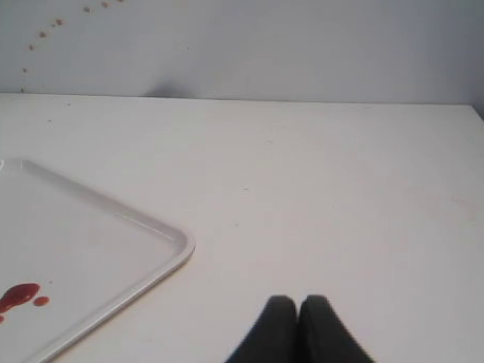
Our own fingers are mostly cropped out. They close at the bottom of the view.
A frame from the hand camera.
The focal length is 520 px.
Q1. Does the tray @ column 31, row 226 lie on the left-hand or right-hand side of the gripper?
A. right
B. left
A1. B

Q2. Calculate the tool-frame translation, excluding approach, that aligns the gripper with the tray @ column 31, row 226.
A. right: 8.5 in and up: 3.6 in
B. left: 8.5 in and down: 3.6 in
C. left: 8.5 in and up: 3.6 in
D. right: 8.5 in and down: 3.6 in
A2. B

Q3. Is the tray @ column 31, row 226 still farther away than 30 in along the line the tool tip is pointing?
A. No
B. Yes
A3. A

